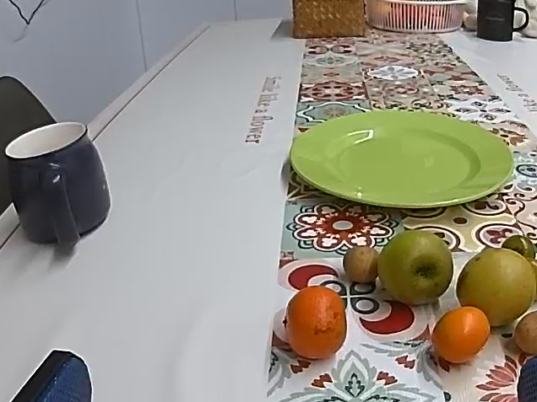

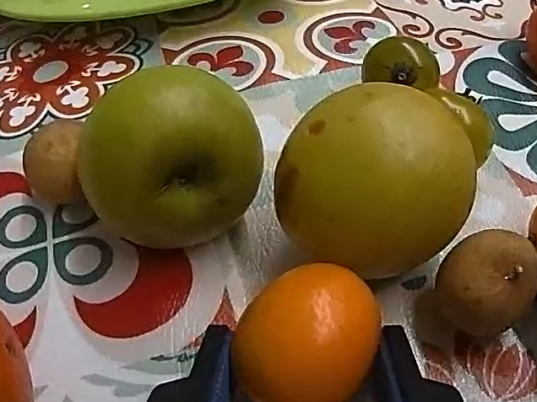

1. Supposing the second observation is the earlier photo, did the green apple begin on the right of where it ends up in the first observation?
no
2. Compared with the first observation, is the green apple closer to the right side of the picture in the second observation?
no
